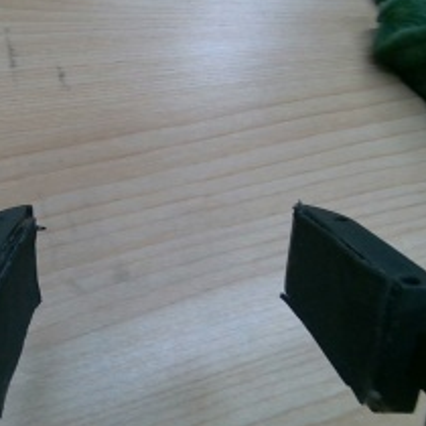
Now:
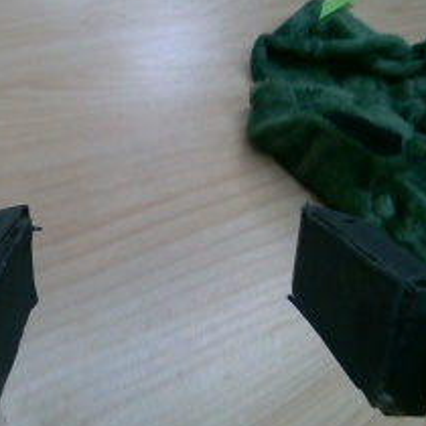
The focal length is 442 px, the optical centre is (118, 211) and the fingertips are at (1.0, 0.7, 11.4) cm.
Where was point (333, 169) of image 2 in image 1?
out of view
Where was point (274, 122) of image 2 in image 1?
[414, 30]
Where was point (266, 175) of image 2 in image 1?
[391, 92]
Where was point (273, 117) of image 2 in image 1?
[409, 27]
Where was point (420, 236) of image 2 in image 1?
out of view
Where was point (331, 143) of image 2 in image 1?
out of view
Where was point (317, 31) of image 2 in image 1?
out of view
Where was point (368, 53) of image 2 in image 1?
out of view
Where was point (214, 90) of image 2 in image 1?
[335, 9]
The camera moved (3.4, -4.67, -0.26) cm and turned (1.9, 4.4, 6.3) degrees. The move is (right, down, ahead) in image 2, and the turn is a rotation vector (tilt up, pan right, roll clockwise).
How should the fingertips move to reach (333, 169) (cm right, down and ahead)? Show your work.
Same point in image 1: out of view, so can't triangulate
Estimated depth: about 21.0 cm
Right of the camera = (x - centre x) * depth / focal length = (333 - 118) * 21.0 / 442 = 10.2 cm
Down from the camera = (y - centre y) * depth / focal length = (169 - 211) * 21.0 / 442 = -2.0 cm
From the fingertips = (right, down, depth) - fingertips = (10.2, -2.0, 21.0) - (1.0, 0.7, 11.4) = (9.2, -2.7, 9.6) cm
Between the fingers? no
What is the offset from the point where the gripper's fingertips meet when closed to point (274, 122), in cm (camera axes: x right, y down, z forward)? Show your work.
Same point in image 1: (414, 30)
Lens distortion: small
With the camera's turn undone = (414, 30) rotated by (-1.9, -4.4, -6.3) degrees = (344, 27)
Disparity in y = 27 - 122 = -95 px
Pixels from centre = 27 - 211 = -184 px
Depth = (focal length * move down - pixels from centre * move ahead) / disparity = (442 * (-4.67) - (-184) * (-0.26)) / (-95) = (-2064.14 - 47.84) / (-95) = -2111.98 / (-95) = 22.2 cm
Right of the camera = (x - centre x) * depth / focal length = (274 - 118) * 22.2 / 442 = 7.8 cm
Down from the camera = (y - centre y) * depth / focal length = (122 - 211) * 22.2 / 442 = -4.5 cm
From the fingertips = (right, down, depth) - fingertips = (7.8, -4.5, 22.2) - (1.0, 0.7, 11.4) = (6.8, -5.2, 10.8) cm
Between the fingers? no
